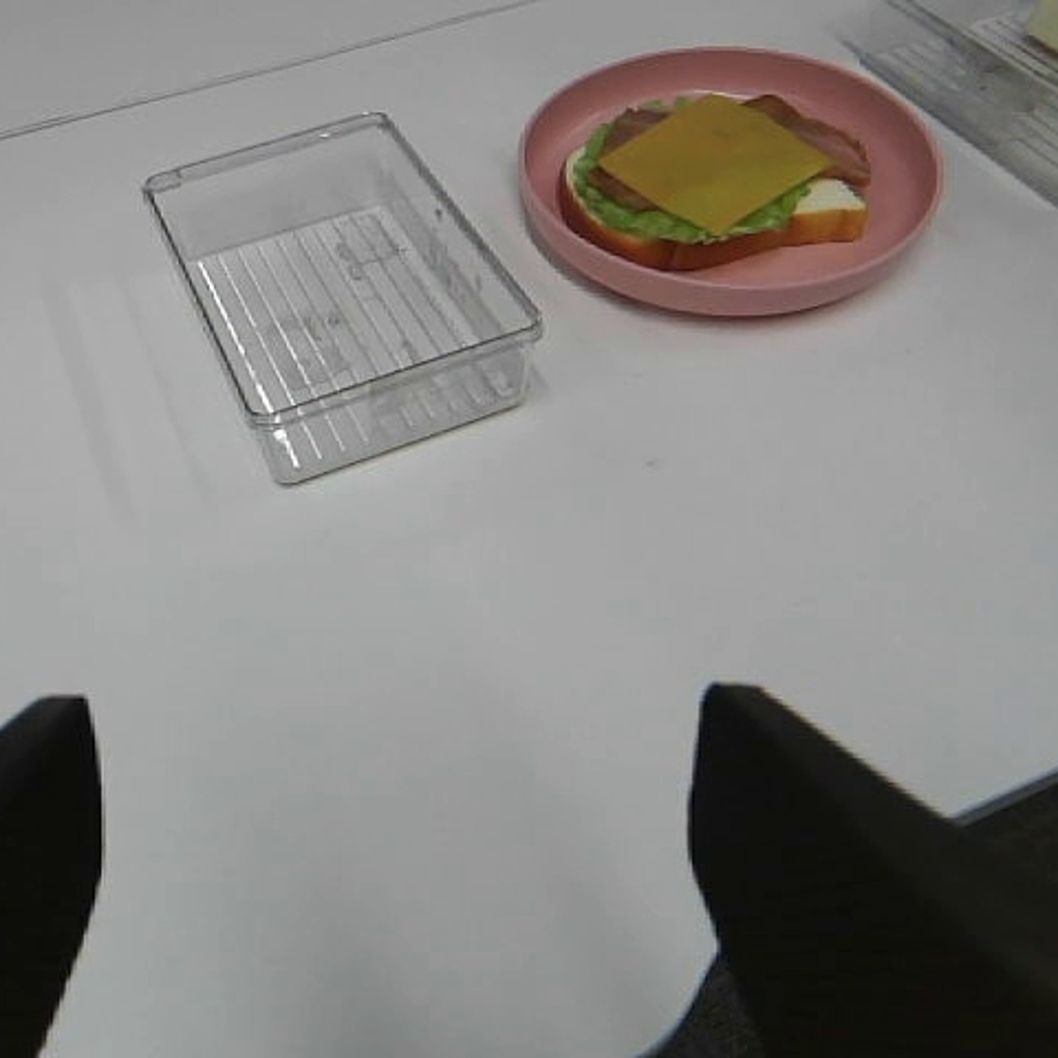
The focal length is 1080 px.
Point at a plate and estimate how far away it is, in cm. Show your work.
Location: (803, 276)
Edges: (521, 181), (942, 181)
Size in pixels = 942 - 521 = 421 px
Real size ~ 20.4 cm
Distance from the camera = focal length * real size / size in pixels = 1080 * 20.4 / 421 = 52.3 cm
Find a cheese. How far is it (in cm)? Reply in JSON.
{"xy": [715, 159], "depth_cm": 54.8}
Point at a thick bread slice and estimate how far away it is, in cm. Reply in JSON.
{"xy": [832, 214], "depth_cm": 53.7}
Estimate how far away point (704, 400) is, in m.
0.492
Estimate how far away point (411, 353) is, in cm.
52.2
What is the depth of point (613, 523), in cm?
44.9
